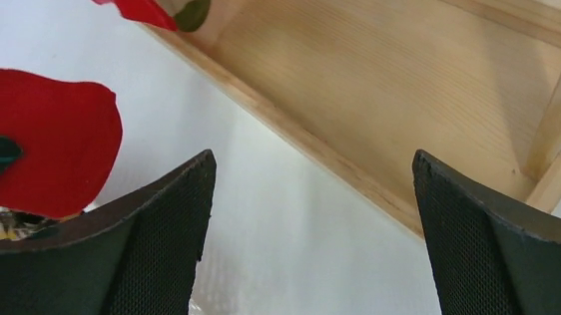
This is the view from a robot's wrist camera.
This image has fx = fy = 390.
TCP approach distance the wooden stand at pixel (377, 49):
230 mm
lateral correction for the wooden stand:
67 mm to the right
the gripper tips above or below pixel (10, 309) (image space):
above
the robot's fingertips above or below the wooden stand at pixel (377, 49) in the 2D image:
below
